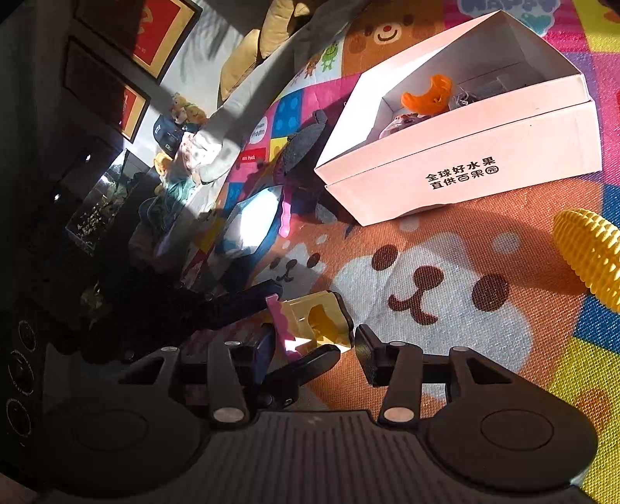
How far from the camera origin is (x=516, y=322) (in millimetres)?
115

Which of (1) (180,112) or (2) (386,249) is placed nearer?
(2) (386,249)

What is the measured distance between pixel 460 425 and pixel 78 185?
3.234 metres

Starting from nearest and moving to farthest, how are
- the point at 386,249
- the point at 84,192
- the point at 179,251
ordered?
the point at 386,249, the point at 179,251, the point at 84,192

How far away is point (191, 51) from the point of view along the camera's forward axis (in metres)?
1.268

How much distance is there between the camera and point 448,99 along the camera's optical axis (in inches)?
9.05

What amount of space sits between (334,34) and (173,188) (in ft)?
5.254

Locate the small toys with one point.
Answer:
[399,122]

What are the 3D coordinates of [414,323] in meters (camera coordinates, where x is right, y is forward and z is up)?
(0.059, 0.159, -0.036)

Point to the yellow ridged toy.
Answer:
(589, 255)

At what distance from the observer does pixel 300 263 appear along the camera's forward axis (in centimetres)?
28.2

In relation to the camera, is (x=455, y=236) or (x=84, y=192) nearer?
(x=455, y=236)

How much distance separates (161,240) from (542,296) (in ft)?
6.837

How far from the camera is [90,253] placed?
2199 mm

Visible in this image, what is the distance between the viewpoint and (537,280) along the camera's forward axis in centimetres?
11.6

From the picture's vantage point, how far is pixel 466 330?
5.27 inches

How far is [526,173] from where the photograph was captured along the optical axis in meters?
0.136

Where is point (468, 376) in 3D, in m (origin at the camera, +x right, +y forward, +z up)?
(0.043, 0.069, -0.032)

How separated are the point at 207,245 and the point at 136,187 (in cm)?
214.5
